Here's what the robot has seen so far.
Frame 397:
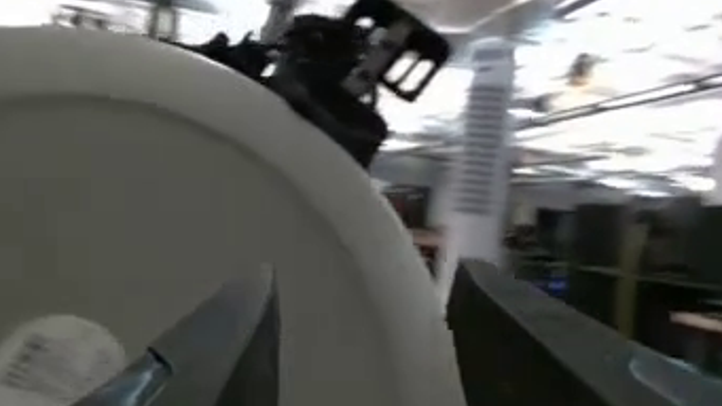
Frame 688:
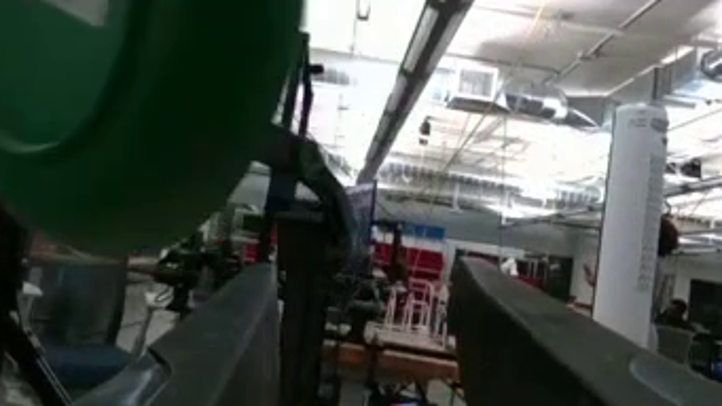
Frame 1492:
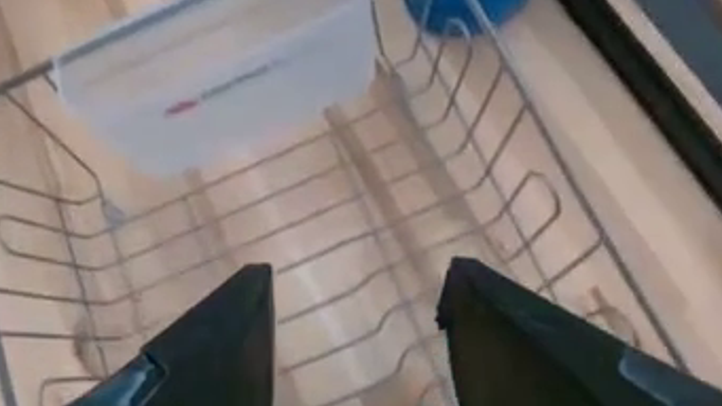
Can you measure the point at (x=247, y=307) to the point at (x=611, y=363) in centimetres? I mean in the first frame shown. Approx. 4.2 cm.
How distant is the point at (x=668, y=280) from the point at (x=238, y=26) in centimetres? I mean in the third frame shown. Approx. 32.4 cm.
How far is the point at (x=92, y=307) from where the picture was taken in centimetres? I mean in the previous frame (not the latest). Approx. 298.4 cm.
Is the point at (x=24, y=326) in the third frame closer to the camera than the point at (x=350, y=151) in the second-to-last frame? Yes.
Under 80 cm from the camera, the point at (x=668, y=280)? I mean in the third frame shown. Yes.
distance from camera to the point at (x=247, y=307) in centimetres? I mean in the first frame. Approx. 8.6 cm.
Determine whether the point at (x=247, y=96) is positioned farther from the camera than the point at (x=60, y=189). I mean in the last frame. No.
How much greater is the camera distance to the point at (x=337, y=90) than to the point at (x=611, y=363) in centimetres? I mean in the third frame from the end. Approx. 25.5 cm.
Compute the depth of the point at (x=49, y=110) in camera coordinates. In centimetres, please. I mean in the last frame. Approx. 54.7 cm.
